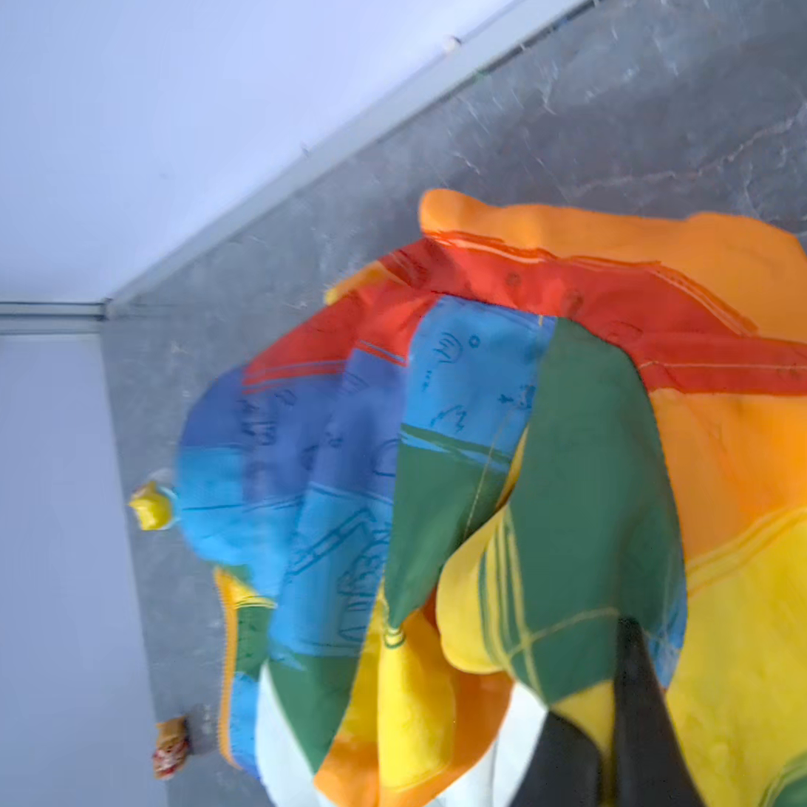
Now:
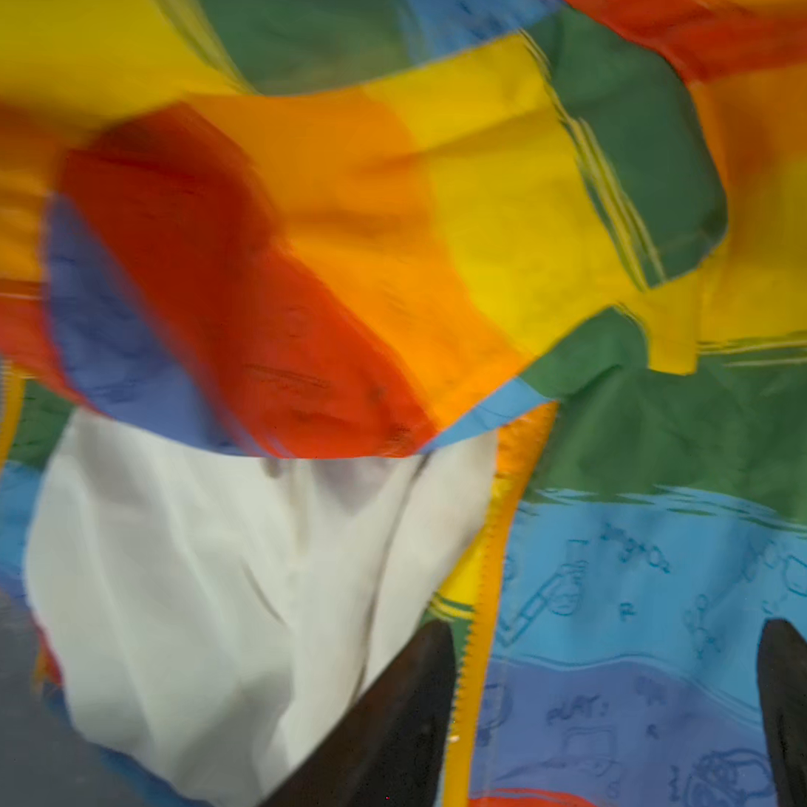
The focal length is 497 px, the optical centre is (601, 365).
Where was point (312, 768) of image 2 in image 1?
on the gripper
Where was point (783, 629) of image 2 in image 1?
on the gripper
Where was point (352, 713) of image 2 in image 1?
on the gripper
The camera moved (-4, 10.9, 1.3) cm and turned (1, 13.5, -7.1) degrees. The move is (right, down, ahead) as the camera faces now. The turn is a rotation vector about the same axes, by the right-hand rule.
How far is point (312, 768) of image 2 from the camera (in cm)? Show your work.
Same point in image 1: it moves with the camera, so can't triangulate
Depth ≈ 6.0 cm
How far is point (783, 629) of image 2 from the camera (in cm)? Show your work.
Same point in image 1: it moves with the camera, so can't triangulate
Depth ≈ 8.7 cm
